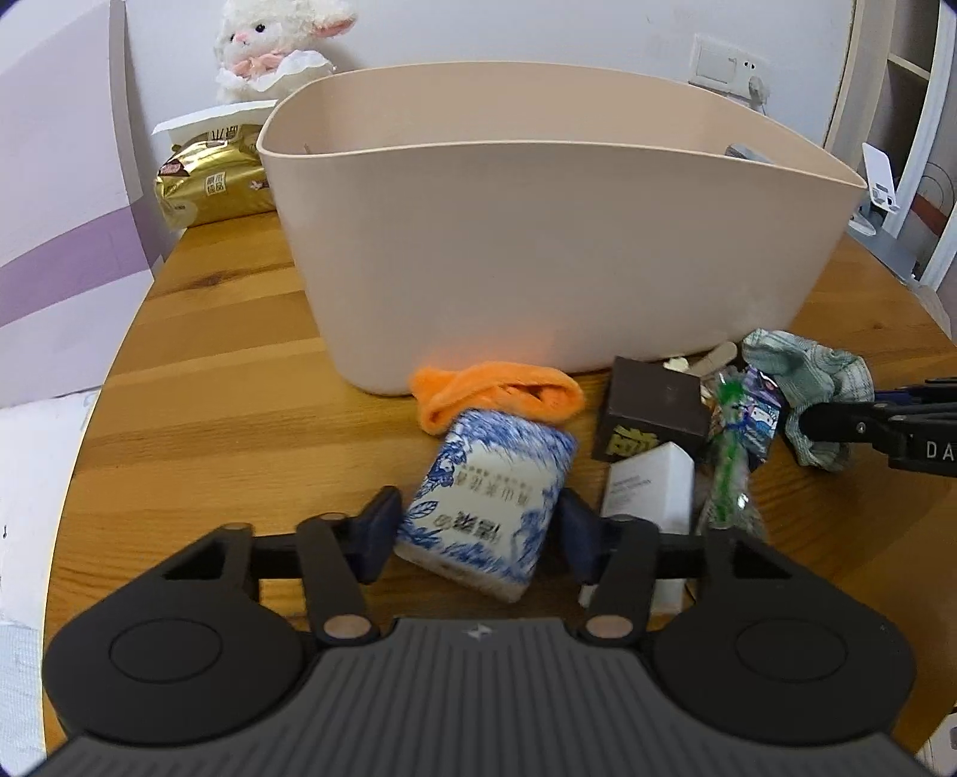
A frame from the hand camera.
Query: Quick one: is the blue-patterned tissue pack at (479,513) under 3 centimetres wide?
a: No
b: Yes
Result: a
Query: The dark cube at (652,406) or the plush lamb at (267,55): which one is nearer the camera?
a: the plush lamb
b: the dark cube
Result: b
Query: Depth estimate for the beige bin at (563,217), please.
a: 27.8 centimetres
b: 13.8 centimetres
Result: b
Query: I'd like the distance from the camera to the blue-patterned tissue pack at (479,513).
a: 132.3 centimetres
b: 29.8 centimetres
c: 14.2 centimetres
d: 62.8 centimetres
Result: c
